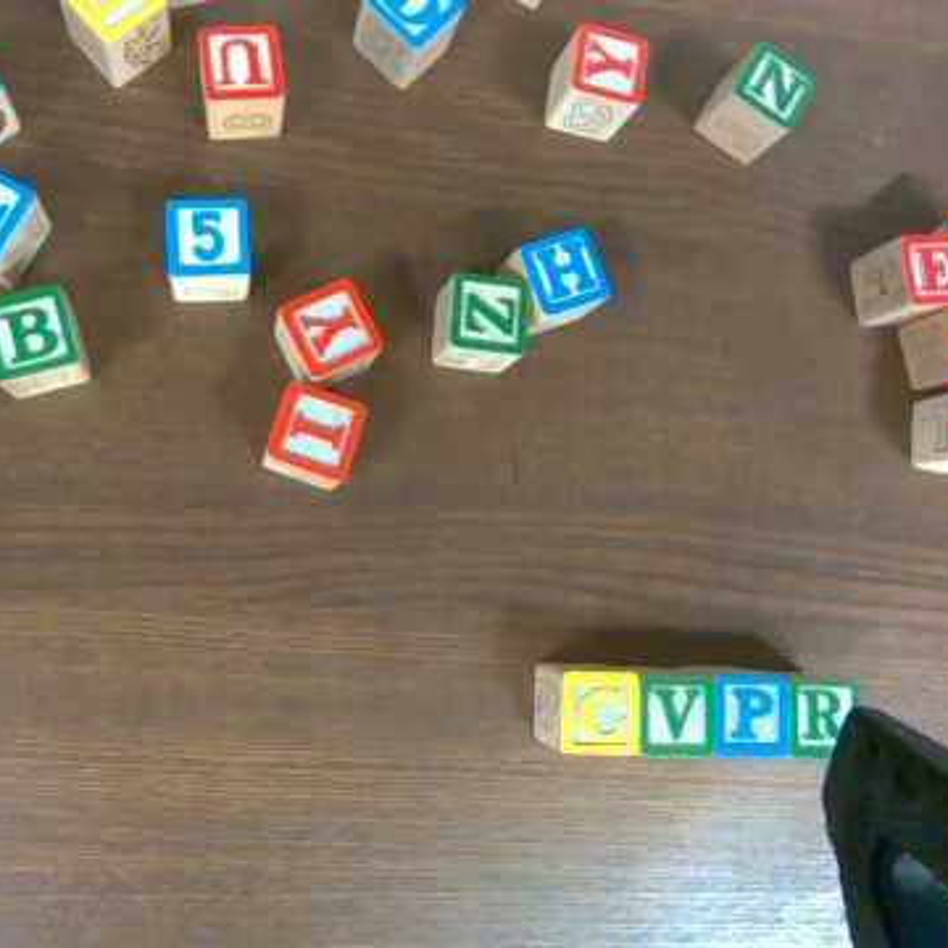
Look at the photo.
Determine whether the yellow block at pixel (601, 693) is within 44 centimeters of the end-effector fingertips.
yes
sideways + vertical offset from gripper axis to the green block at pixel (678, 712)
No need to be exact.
12 centimeters to the right; 15 centimeters down
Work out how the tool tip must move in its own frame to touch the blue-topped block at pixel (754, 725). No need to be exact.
15 centimeters to the right; 15 centimeters down; 18 centimeters forward
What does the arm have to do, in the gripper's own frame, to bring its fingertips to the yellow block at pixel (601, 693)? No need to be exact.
9 centimeters to the right; 14 centimeters down; 18 centimeters forward
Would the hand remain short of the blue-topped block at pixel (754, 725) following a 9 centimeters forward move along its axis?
yes
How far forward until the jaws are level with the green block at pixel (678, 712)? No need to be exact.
about 18 centimeters
